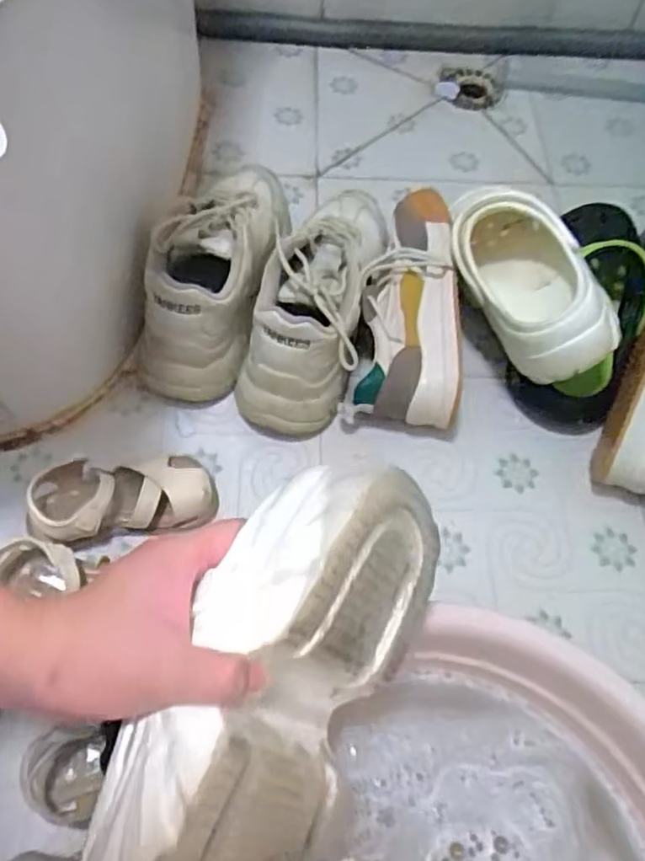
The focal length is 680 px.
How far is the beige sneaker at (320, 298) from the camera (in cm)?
66.3
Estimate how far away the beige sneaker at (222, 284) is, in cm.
67.9
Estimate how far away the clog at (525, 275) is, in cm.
63.5
